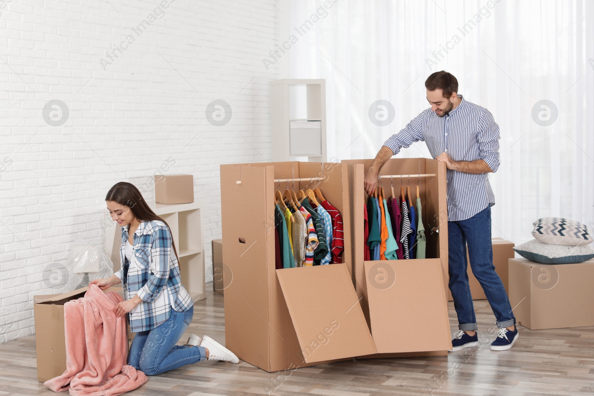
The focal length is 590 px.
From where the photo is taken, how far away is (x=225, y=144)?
564 cm

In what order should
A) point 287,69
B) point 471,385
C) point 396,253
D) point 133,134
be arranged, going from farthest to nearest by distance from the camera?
point 287,69 → point 133,134 → point 396,253 → point 471,385

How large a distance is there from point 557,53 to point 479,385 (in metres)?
3.49

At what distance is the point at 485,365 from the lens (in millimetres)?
3088

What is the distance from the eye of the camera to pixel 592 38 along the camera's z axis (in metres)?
5.08

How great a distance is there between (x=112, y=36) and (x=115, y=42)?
0.05 metres

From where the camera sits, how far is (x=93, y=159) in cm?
436

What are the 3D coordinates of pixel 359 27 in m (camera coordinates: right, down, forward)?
(0.61, -1.66, 5.80)

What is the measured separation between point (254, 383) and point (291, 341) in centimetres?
31

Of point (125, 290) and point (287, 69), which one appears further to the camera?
point (287, 69)

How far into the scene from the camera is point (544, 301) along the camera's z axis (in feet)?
12.1

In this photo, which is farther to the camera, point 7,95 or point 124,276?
point 7,95

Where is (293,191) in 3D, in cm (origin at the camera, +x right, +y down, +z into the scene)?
(-2, -4, 339)

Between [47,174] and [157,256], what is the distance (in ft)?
4.91

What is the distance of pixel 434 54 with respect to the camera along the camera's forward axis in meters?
5.47

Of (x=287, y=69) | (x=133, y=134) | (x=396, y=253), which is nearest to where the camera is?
(x=396, y=253)

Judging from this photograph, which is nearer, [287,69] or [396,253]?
[396,253]

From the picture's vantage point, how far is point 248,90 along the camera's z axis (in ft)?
19.3

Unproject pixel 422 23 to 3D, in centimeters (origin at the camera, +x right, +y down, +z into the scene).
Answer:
(117, -163, 554)

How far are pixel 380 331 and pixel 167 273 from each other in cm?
112

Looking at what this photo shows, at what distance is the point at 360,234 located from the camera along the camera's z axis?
3198mm

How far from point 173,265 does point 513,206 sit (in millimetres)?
3464

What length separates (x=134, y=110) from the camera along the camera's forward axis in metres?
4.72
